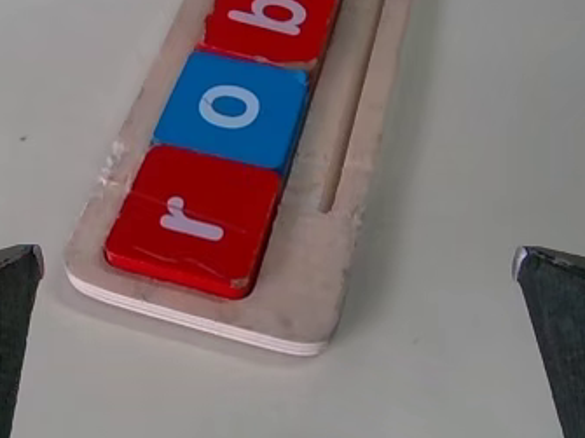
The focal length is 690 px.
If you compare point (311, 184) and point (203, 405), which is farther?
point (311, 184)

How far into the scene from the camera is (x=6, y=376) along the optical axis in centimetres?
8.3

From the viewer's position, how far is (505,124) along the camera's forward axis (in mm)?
178

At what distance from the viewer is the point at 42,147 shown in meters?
0.159

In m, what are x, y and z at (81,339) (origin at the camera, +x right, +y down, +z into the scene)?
(-0.042, 0.024, 0.135)

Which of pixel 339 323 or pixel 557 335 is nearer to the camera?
pixel 557 335

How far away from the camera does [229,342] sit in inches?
5.49

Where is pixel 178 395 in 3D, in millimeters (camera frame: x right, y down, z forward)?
(-22, 34, 132)

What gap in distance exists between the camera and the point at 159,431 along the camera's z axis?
0.420 feet

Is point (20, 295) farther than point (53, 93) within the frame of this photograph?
No

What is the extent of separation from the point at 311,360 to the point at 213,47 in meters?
0.080

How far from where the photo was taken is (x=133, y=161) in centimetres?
15.4

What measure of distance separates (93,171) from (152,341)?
0.146 feet

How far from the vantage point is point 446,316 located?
14.8 cm

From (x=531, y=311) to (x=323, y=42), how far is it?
0.326 ft

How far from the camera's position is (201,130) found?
15.6cm

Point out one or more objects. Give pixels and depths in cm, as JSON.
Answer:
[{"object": "wooden tray", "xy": [362, 173], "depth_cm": 16.0}]

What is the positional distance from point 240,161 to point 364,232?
32 millimetres
